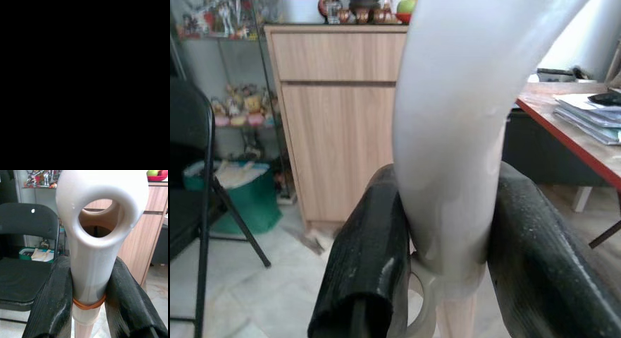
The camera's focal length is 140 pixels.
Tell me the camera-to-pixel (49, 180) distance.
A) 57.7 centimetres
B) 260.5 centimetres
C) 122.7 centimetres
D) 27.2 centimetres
C
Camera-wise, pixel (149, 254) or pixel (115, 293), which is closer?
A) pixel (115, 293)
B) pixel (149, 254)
A
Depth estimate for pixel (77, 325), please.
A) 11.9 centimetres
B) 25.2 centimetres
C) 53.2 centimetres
A
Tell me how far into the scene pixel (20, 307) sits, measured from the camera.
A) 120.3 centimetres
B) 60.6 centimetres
B
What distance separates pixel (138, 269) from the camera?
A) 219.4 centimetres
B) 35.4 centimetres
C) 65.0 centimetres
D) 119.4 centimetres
D
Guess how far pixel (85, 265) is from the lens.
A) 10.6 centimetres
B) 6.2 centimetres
B
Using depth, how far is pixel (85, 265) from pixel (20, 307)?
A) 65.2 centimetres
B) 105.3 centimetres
A
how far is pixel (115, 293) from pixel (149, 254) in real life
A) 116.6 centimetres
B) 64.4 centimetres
A
